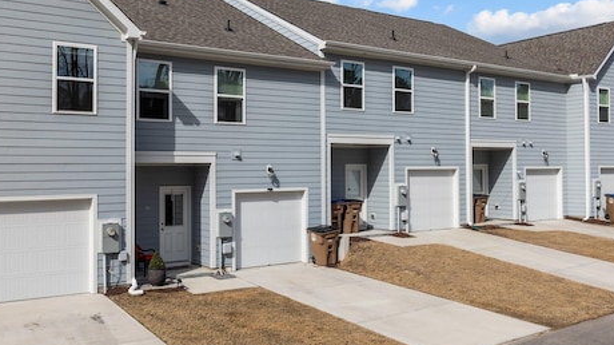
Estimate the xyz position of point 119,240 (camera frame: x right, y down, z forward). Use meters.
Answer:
(-4.13, 1.48, 11.91)

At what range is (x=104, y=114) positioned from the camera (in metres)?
11.8

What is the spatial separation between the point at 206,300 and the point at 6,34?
6776 millimetres

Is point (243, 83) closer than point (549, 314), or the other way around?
point (549, 314)

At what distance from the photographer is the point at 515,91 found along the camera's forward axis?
70.2 feet

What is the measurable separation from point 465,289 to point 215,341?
627cm

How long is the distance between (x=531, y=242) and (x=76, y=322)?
13.8m

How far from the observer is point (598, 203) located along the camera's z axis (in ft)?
75.2

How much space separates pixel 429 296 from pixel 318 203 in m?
4.88

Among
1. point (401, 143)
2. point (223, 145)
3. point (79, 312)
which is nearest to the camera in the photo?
point (79, 312)

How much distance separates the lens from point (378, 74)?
17495mm

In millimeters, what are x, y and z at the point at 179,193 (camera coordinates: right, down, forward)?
(-3497, 562, 14827)

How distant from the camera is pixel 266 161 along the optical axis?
14963 millimetres

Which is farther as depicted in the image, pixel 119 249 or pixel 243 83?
pixel 243 83

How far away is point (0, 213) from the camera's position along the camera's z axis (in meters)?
10.9

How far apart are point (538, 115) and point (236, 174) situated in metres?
13.9

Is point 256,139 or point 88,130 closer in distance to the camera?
point 88,130

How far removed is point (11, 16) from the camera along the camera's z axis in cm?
1081

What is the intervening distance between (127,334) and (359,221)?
33.9ft

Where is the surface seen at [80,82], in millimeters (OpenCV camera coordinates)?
(-4875, -1944, 11553)

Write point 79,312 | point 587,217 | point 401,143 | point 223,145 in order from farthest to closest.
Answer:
point 587,217 → point 401,143 → point 223,145 → point 79,312

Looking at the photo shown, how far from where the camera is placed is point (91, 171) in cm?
1167

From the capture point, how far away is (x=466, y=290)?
12.4 metres
